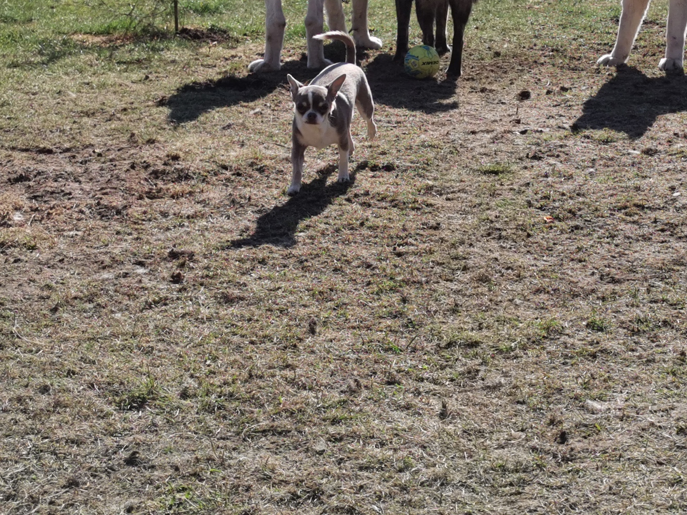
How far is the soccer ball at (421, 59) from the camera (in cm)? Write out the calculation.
Opposite edges: (403, 61), (440, 61)
Real span ≈ 28.7 cm
Apparent span = 440 − 403 = 37 px
Focal length ≈ 980 px
Distance from the camera = focal length × real span / apparent span = 980 × 28.7 / 37 = 760.2 cm
